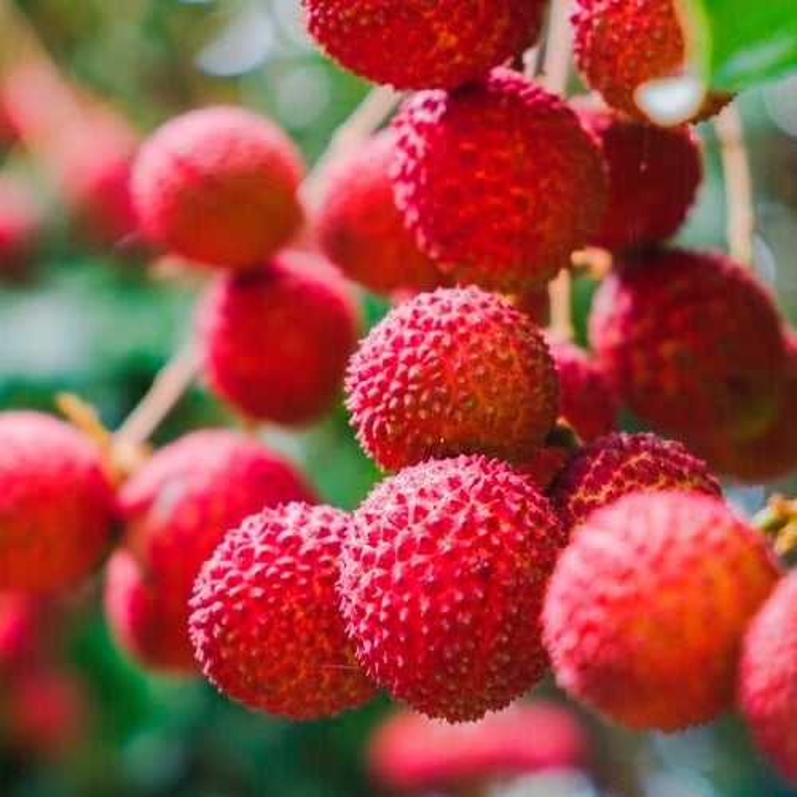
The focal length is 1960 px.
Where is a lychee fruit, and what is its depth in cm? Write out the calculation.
Location: (451, 584)
Opposite edges: (445, 718), (461, 456)
Size in the image = √((461 - 445)² + (718 - 456)²) = 262 px
Actual size ≈ 3.6 cm
Distance = focal length · actual size / size in the image = 1960 · 3.6 / 262 = 26.9 cm
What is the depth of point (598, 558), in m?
0.25
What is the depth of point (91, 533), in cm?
40.0
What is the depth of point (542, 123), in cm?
32.2
